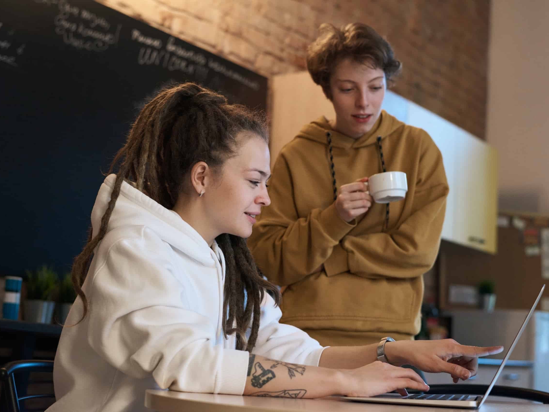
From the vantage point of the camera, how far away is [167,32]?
3341 mm

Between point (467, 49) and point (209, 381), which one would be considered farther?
point (467, 49)

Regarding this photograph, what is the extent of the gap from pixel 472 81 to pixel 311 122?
414 cm

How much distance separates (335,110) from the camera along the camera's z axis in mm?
2044

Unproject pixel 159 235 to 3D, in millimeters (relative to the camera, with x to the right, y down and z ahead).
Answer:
(-214, 55, 1214)

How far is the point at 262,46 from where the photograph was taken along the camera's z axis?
3908 mm

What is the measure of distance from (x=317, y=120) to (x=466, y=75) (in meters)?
4.00

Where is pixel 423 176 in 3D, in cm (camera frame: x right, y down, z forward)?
(45, -9, 196)

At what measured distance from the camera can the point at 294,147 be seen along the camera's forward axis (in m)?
2.08

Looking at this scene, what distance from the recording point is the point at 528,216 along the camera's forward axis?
519 cm

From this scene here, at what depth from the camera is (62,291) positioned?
262cm

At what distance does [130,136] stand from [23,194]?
4.82 feet

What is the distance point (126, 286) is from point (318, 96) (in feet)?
8.99

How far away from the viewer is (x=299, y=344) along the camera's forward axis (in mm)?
1447

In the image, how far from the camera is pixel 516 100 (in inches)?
228

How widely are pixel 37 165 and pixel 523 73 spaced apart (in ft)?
14.8

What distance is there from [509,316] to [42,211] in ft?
10.6

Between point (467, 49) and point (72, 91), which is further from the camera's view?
point (467, 49)

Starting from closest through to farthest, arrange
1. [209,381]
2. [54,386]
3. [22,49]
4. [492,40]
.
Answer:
[209,381], [54,386], [22,49], [492,40]

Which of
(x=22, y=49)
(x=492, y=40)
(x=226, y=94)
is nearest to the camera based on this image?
(x=22, y=49)

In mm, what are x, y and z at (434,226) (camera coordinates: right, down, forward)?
(467, 60, 1910)

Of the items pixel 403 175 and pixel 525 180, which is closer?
pixel 403 175

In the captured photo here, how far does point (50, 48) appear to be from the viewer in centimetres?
282
